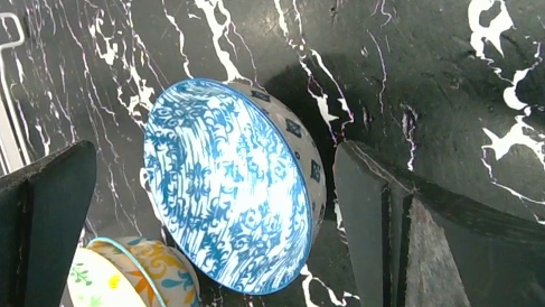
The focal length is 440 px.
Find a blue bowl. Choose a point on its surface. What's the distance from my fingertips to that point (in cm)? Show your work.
Where the fingertips would meet: pixel (215, 148), depth ≈ 14.9 cm
Blue bowl: pixel (233, 194), depth ≈ 28.1 cm
Ahead = object depth − fingertip depth = 28.1 − 14.9 = 13.2 cm
Right of the fingertips ≈ 0.4 cm
Down from the fingertips ≈ 4.4 cm
Total distance = √(ahead² + right² + down²) = √(13.2² + 0.4² + 4.4²) = 13.9 cm
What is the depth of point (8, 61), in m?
0.52
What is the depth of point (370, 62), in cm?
21.8
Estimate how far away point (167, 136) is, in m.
0.27
